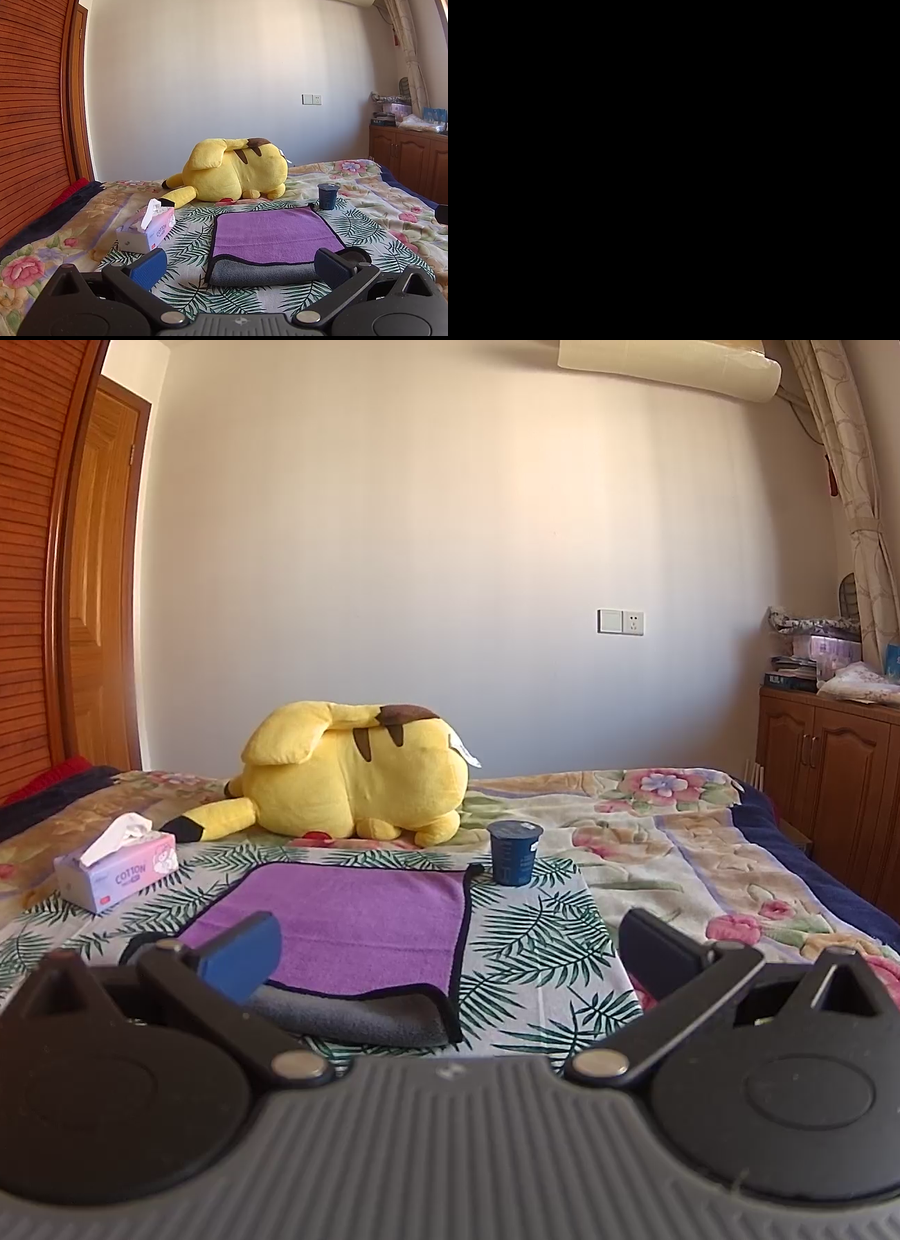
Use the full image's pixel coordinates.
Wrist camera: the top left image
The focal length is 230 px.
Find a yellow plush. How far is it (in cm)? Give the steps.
Location: (237, 174)
Edges: (221, 139), (227, 199)
Size in the image = √((227 − 221)² + (199 − 139)²) = 60 px
True size ≈ 22.3 cm
Depth = focal length × true size ÷ size in the image = 230 × 22.3 ÷ 60 = 85.5 cm
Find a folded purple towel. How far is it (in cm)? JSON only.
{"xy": [271, 233], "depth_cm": 53.4}
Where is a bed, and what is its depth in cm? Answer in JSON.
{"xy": [379, 199], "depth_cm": 75.2}
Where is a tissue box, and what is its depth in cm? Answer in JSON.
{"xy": [147, 229], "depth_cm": 45.8}
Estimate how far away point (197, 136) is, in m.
1.756
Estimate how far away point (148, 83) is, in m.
1.568
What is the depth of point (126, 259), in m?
0.441
